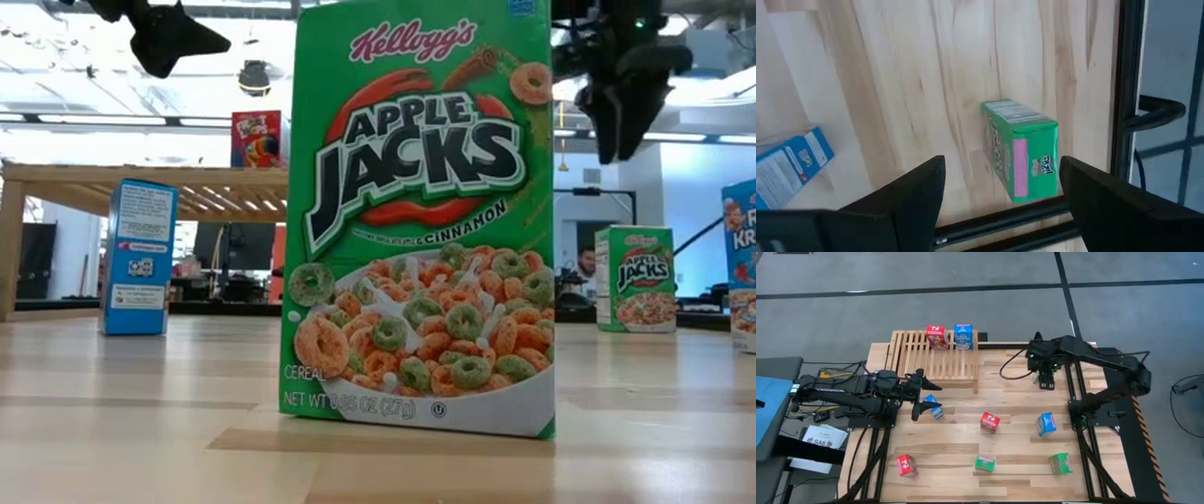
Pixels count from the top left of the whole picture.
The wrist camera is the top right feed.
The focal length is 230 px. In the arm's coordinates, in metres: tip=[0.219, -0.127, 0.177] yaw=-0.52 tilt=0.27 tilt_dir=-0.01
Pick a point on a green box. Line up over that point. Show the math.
Green box: pixel (1020, 160)
Spot straight below the gripper: (955, 109)
Error right in the picture ~ 0.038 m
Error up in the picture ~ -0.026 m
Picture right, in the arm's axes = (cos(yaw), sin(yaw)) = (cos(-0.52), sin(-0.52)) = (0.868, -0.497)
Picture up, in the arm's axes = (-sin(yaw), cos(yaw)) = (0.497, 0.868)
Move = error right * picture right + error up * picture up = 0.038 * (0.868, -0.497) + (-0.026) * (0.497, 0.868) = (0.020, -0.041) m
Target = tip + move = (0.219, -0.127) + (0.020, -0.041) = (0.239, -0.168) m
Distance to move = sqrt(0.020**2 + (-0.041)**2) = 0.046 m
Lined up before moving (within 0.02 m)? 0.046 >= 0.02, so no
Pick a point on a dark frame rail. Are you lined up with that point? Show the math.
Dark frame rail: pixel (1126, 105)
Spot straight below the gripper: (955, 109)
Error right in the picture ~ 0.250 m
Error up in the picture ~ 0.002 m
Picture right, in the arm's axes = (cos(yaw), sin(yaw)) = (cos(-0.52), sin(-0.52)) = (0.868, -0.497)
Picture up, in the arm's axes = (-sin(yaw), cos(yaw)) = (0.497, 0.868)
Move = error right * picture right + error up * picture up = 0.250 * (0.868, -0.497) + 0.002 * (0.497, 0.868) = (0.218, -0.123) m
Target = tip + move = (0.219, -0.127) + (0.218, -0.123) = (0.437, -0.250) m
Distance to move = sqrt(0.218**2 + (-0.123)**2) = 0.250 m
Lined up (within 0.02 m)? 0.250 >= 0.02, so no
